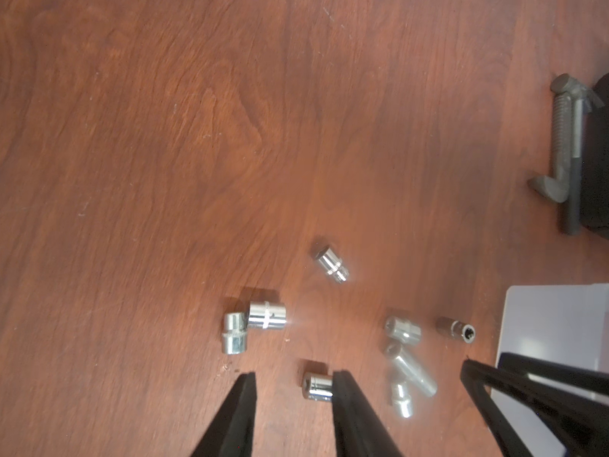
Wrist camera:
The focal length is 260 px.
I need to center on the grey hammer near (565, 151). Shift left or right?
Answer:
Right.
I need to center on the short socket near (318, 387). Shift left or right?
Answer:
Right.
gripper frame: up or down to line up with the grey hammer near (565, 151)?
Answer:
Up.
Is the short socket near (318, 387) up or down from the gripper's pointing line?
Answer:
Down.
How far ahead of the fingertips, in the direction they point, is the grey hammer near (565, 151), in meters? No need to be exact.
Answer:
Approx. 0.23 m.
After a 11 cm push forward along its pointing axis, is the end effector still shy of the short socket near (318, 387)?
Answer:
No.
